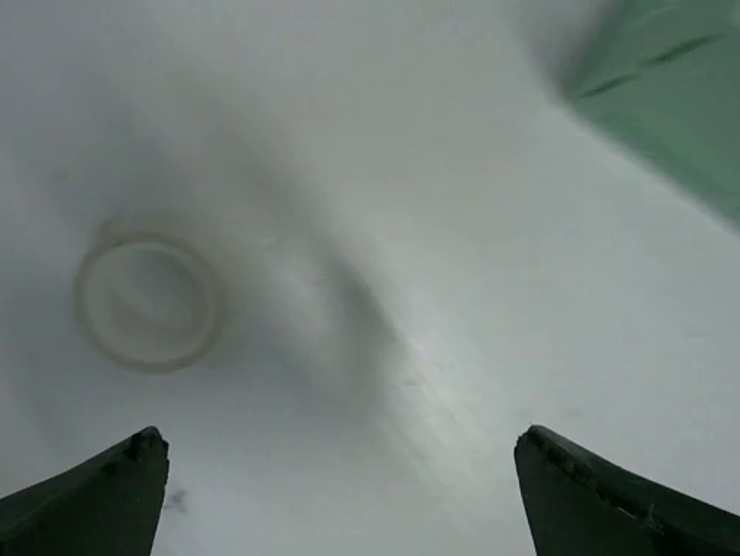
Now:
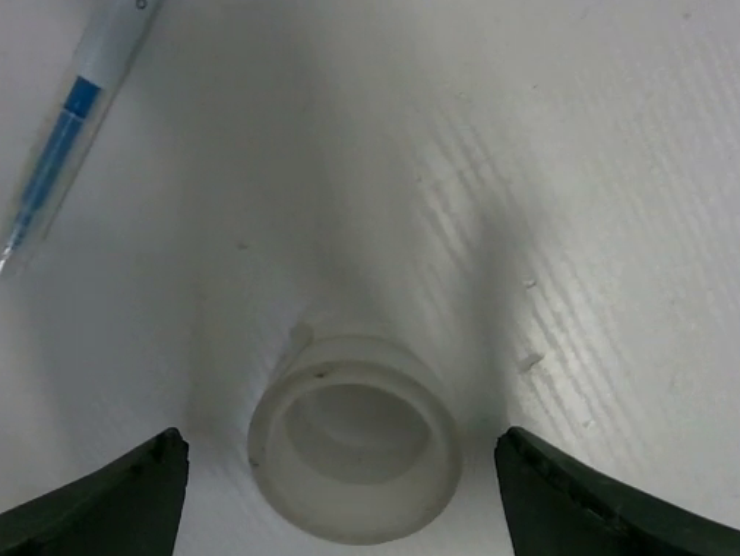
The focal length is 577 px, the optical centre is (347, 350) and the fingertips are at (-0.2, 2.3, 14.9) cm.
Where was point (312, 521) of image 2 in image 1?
[125, 357]
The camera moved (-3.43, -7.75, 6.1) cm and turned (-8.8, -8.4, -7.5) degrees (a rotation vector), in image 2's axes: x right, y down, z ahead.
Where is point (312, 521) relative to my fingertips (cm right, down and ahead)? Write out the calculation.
Match in image 1: (125, 357)
Lens distortion: small
Corrected for the turn = (125, 357) rotated by (8.8, 8.4, 7.5) degrees = (222, 247)
Disparity in y = 247 − 521 = -274 px
Pixels from centre = 247 − 350 = -103 px
Depth = (focal length × move down − pixels from centre × move ahead) ÷ disparity = (577 × (-7.75) − (-103) × 6.1) ÷ (-274) = (-4471.75 − (-628.3)) ÷ (-274) = -3843.45 ÷ (-274) = 14.0 cm
Right of the camera = (x − centre x) × depth ÷ focal length = (312 − 347) × 14.0 ÷ 577 = -0.8 cm
Down from the camera = (y − centre y) × depth ÷ focal length = (521 − 350) × 14.0 ÷ 577 = 4.1 cm
From the fingertips = (right, down, depth) − fingertips = (-0.8, 4.1, 14.0) − (-0.2, 2.3, 14.9) = (-0.6, 1.8, -0.9) cm
Between the fingers? yes
